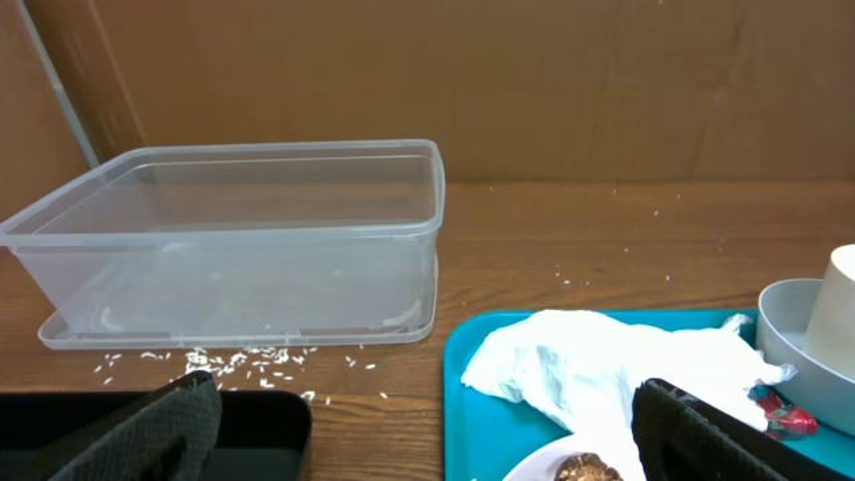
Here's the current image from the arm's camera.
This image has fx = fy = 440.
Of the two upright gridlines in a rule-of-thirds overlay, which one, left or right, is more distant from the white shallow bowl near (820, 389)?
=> Left.
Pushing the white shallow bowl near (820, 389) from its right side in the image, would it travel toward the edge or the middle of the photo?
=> The middle.
